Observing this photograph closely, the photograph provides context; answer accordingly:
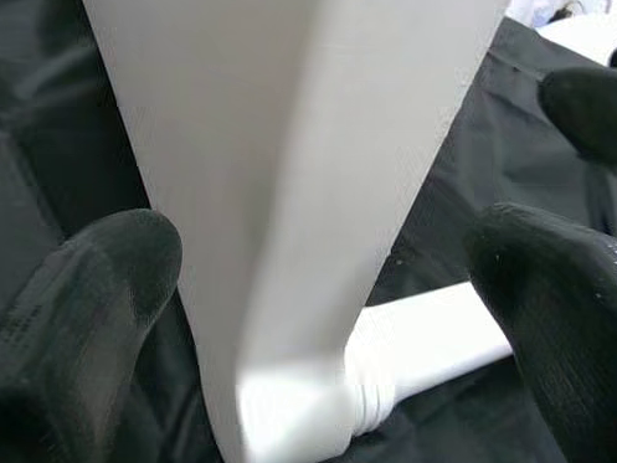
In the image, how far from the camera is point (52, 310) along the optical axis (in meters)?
0.062

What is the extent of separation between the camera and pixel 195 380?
21.2 cm

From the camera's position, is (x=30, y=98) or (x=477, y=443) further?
(x=30, y=98)

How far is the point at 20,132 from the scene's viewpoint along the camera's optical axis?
0.302m

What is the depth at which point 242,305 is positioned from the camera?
14.0cm

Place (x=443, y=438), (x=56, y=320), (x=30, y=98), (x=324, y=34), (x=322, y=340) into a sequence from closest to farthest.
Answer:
(x=56, y=320)
(x=324, y=34)
(x=322, y=340)
(x=443, y=438)
(x=30, y=98)

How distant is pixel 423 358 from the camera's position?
0.221m

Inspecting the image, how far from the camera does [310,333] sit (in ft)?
0.483

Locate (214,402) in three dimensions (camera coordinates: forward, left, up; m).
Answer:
(0.189, 0.035, -0.063)

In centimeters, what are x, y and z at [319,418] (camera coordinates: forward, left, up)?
(17.7, -0.4, -6.4)

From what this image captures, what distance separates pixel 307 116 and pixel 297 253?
0.038m

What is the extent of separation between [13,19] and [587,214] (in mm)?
466

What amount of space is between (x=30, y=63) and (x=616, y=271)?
0.399m

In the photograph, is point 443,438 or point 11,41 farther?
point 11,41

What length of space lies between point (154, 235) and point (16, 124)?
276mm

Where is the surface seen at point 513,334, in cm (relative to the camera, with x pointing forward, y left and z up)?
(8.9, -3.5, -1.8)

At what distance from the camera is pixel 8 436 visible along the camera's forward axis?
0.055 meters

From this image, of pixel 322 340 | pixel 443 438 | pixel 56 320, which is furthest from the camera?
pixel 443 438

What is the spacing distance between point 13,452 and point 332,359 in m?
0.114

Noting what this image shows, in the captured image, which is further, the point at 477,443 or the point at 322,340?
the point at 477,443

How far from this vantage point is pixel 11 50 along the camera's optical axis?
1.165 feet

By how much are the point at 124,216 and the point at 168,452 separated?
13.2cm

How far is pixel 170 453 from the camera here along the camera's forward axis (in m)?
0.189
